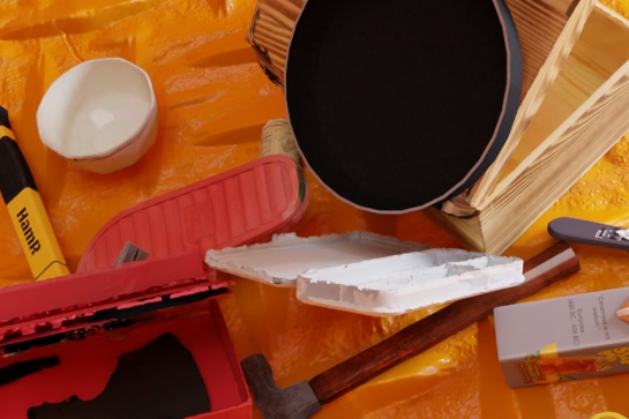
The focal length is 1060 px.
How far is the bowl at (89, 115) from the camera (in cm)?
102.6
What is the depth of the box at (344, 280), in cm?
84.0
